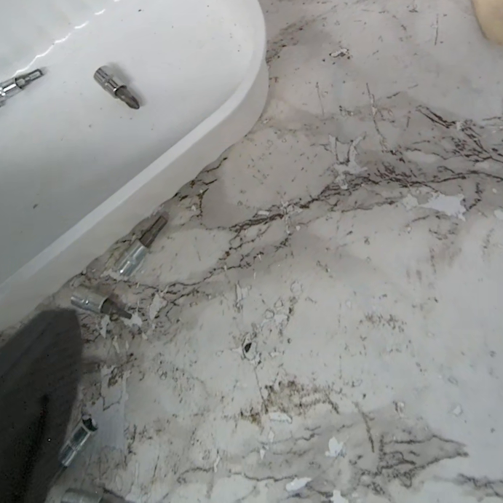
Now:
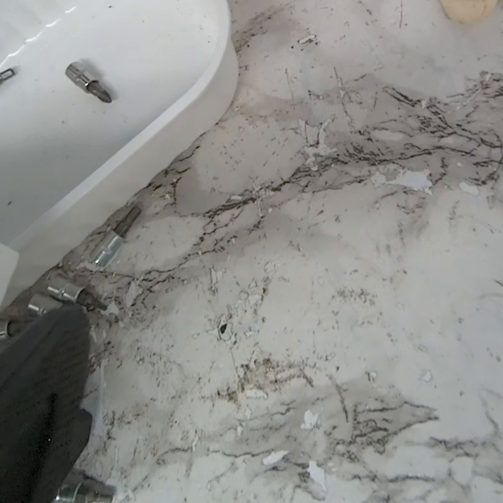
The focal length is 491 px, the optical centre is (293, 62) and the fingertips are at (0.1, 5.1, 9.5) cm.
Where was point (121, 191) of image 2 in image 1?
[147, 202]
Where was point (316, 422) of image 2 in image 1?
[341, 450]
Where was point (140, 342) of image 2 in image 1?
[163, 356]
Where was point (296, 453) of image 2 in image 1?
[320, 480]
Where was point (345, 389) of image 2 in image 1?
[371, 418]
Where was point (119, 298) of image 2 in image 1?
[143, 309]
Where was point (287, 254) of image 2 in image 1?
[314, 274]
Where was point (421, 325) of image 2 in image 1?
[452, 356]
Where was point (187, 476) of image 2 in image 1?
[208, 496]
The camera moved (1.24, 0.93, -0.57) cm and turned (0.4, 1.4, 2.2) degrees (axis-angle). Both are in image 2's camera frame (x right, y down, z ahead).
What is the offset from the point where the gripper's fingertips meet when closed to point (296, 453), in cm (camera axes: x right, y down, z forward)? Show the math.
In image 1: (320, 480)
Lens distortion: small
With the camera's turn undone = (320, 480) rotated by (-0.4, -1.4, -2.2) degrees = (324, 484)
Shift in y = 484 − 453 = 31 px
Pixels from centre = 484 − 62 = 422 px
Depth = (focal length × move down − pixels from centre × move ahead) ÷ shift = (491 × 0.93 − 422 × (-0.57)) ÷ 31 = (456.63 − (-240.54)) ÷ 31 = 697.17 ÷ 31 = 22.5 cm
Right of the camera ≈ 0.1 cm
Down from the camera ≈ 16.7 cm
From the fingertips = (right, down, depth) − fingertips = (0.1, 16.7, 22.5) − (0.1, 5.1, 9.5) = (0.0, 11.6, 13.0) cm
If I closed now, would that point be between the fingertips? no
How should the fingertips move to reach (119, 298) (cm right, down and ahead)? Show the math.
In image 1: (143, 309)
Lens distortion: small
With the camera's turn undone = (143, 309) rotated by (-0.4, -1.4, -2.2) degrees = (139, 321)
Shift in y = 321 − 298 = 23 px
Pixels from centre = 321 − 62 = 259 px
Depth = (focal length × move down − pixels from centre × move ahead) ÷ shift = (491 × 0.93 − 259 × (-0.57)) ÷ 23 = (456.63 − (-147.63)) ÷ 23 = 604.26 ÷ 23 = 26.3 cm
Right of the camera ≈ -9.4 cm
Down from the camera ≈ 11.8 cm
From the fingertips = (right, down, depth) − fingertips = (-9.4, 11.8, 26.3) − (0.1, 5.1, 9.5) = (-9.5, 6.7, 16.8) cm
If I closed now, would that point be between the fingertips? no
